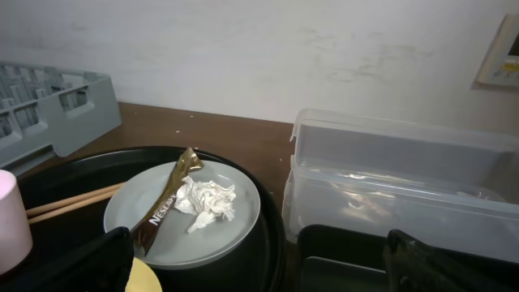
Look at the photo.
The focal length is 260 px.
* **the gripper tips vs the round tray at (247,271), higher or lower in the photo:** higher
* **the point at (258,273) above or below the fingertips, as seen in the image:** below
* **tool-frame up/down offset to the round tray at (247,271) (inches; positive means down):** 6
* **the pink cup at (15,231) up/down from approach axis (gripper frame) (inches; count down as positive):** 4
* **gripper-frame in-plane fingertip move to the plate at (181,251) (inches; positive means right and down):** (-3, 6)
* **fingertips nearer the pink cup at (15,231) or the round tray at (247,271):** round tray
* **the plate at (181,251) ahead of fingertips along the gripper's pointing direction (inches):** 6
